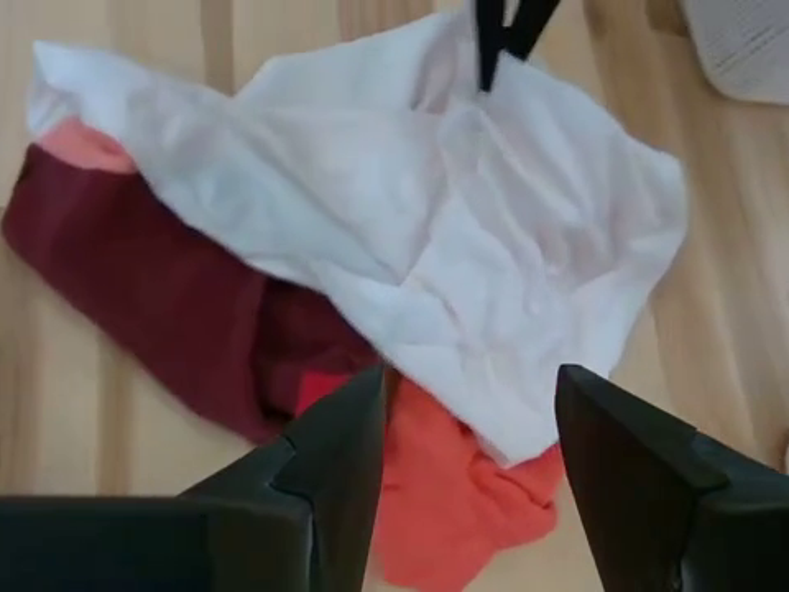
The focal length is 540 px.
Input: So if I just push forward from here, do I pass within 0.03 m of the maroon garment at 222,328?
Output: no
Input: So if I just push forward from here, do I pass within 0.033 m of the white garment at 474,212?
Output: yes
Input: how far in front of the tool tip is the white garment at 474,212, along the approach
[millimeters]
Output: 102 mm
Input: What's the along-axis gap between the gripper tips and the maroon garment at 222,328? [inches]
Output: 2.1 in
